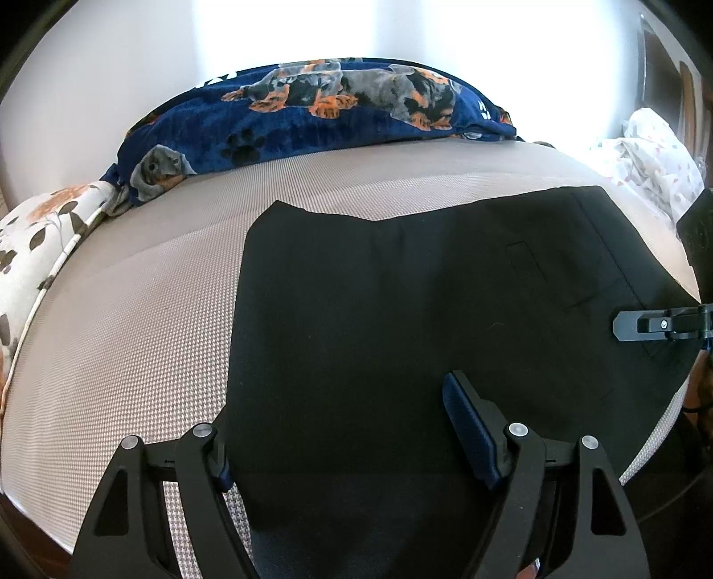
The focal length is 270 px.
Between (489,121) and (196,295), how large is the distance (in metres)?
0.609

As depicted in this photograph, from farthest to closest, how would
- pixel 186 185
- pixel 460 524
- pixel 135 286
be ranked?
1. pixel 186 185
2. pixel 135 286
3. pixel 460 524

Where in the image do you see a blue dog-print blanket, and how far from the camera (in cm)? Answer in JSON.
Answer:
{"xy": [312, 116], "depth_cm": 36.6}

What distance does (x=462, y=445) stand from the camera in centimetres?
8.4

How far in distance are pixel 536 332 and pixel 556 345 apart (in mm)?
15

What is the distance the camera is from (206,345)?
6.03 inches

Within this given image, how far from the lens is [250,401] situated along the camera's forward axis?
0.103 metres

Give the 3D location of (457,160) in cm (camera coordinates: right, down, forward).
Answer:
(15.9, -22.2, 37.0)

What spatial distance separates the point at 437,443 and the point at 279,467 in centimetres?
6.2

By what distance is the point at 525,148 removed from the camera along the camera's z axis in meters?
0.484

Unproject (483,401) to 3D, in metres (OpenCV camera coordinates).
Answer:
(0.046, 0.036, 0.087)

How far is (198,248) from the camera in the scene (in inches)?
9.11

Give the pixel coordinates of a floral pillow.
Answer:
(36, 241)

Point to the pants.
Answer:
(594,393)

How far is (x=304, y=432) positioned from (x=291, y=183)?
0.305 metres

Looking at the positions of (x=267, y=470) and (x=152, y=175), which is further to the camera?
(x=152, y=175)

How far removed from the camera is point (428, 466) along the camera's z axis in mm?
90

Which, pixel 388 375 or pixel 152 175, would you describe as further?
pixel 152 175

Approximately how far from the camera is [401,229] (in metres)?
0.186

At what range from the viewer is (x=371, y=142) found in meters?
0.420
